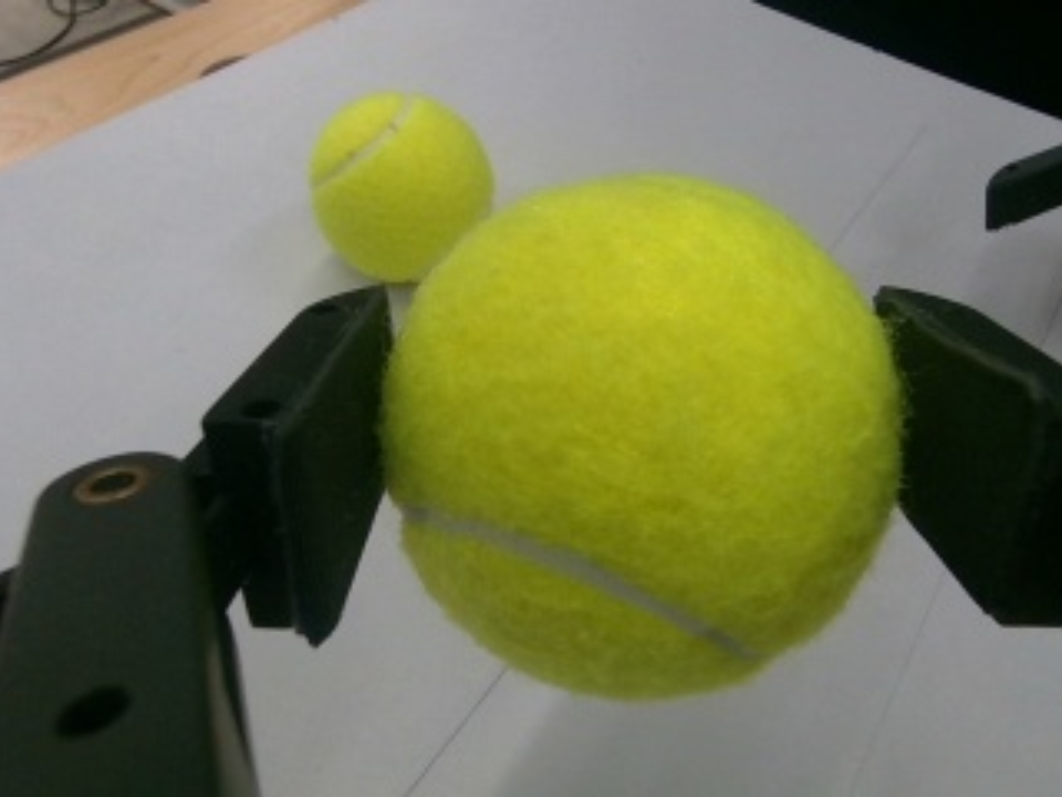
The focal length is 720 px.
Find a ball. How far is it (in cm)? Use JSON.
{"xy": [638, 436], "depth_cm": 8.0}
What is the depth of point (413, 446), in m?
0.091
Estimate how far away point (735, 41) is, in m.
0.419
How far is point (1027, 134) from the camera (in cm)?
38.4
